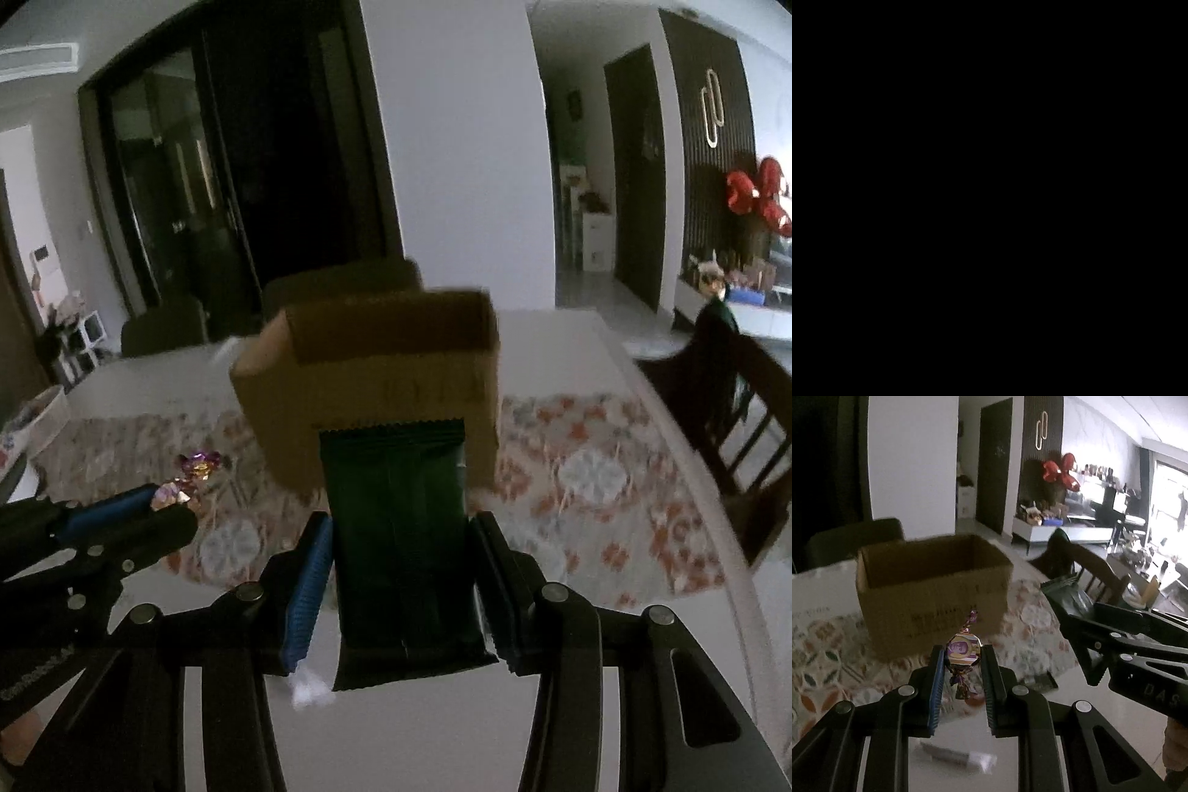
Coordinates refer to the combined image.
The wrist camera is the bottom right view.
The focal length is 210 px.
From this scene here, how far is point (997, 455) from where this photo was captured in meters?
2.583

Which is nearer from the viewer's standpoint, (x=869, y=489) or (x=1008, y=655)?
(x=1008, y=655)

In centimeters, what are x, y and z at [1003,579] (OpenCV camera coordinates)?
(2.0, -2.2, 31.7)

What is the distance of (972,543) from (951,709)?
31.0 centimetres

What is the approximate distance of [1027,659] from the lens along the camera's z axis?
1.172 feet

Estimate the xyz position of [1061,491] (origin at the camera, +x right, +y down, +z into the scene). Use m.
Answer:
(0.992, -1.346, 2.445)

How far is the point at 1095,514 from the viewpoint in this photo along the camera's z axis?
127.02 inches

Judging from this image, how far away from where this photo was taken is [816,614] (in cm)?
36.3

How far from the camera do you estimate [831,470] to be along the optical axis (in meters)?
0.928

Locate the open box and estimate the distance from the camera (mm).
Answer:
(931,585), 263 mm

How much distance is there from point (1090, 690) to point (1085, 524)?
10.108 feet

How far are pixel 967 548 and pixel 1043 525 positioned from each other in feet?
7.044

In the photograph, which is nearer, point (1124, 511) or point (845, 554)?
point (845, 554)

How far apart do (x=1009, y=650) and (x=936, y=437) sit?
1363 mm

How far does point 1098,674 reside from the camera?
5.33 inches

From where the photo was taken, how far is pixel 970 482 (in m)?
3.331

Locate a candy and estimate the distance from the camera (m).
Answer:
(962, 656), 0.111 m

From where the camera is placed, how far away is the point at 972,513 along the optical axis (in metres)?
3.537

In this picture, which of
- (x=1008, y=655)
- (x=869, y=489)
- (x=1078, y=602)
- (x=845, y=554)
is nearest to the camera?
(x=1078, y=602)
